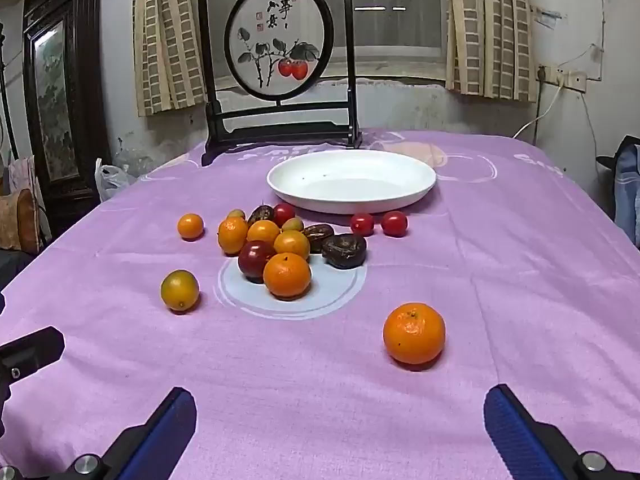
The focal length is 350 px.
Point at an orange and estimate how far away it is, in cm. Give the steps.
Pixel: (413, 327)
Edges: (383, 334), (445, 334)
Apparent span = 445 - 383 = 62 px
Physical span ≈ 4.4 cm
Depth = focal length · physical span / apparent span = 350 · 4.4 / 62 = 24.8 cm
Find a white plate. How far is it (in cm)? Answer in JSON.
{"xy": [335, 182], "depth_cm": 54.9}
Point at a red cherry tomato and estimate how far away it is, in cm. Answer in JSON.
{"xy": [395, 223], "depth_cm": 39.8}
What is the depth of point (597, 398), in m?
0.196
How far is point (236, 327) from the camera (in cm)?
28.9
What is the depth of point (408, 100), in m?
1.189
